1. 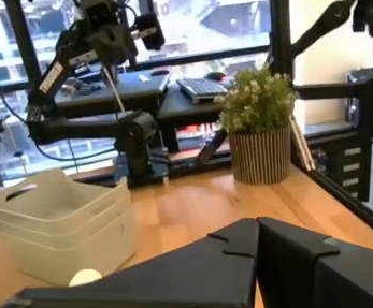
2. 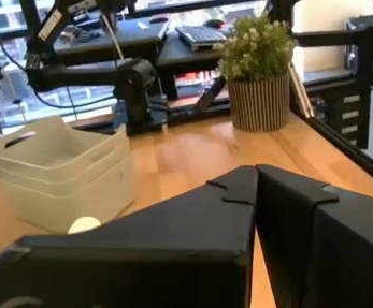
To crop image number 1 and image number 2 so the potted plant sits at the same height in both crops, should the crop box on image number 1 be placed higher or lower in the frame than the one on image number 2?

lower

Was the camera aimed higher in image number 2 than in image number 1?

no

